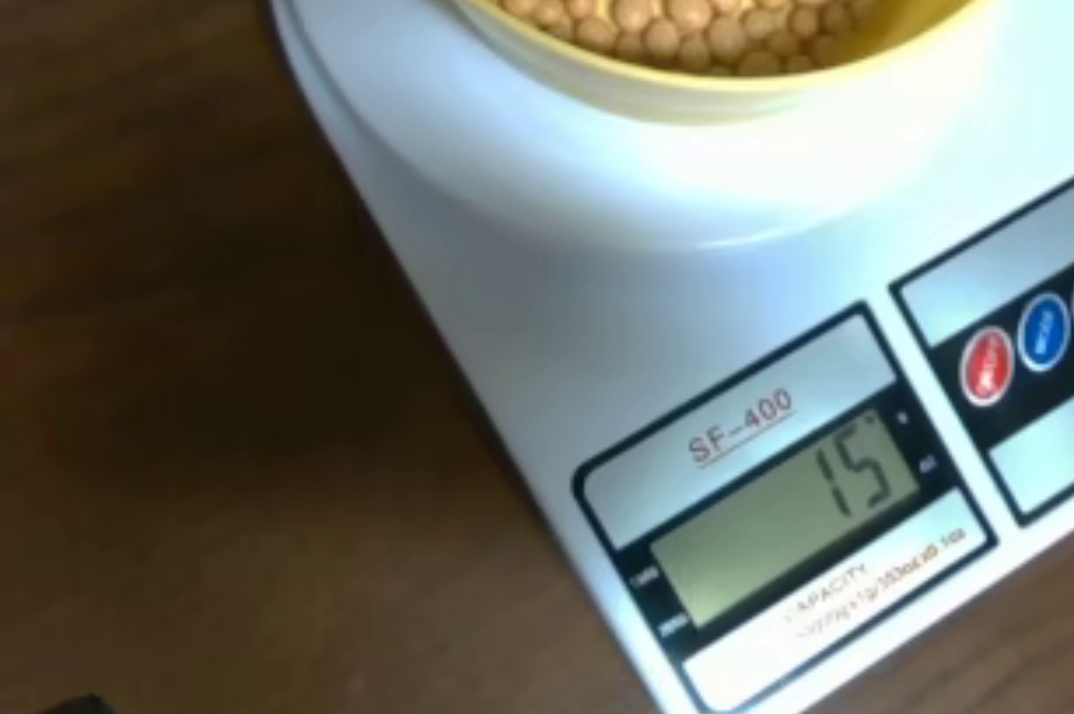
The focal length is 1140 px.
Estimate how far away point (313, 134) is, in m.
0.24
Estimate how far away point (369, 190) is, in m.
0.22
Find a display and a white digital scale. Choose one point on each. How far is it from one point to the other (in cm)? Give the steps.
Display: pixel (809, 502), depth ~ 21.9 cm
White digital scale: pixel (830, 383), depth ~ 22.1 cm
Gap across the image ~ 2.3 cm
Depth gap = 22.1 - 21.9 = 0.2 cm
Total distance = sqrt(gap across the image**2 + depth gap**2) = sqrt(2.3**2 + 0.2**2) = 2.3 cm
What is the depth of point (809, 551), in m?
0.22
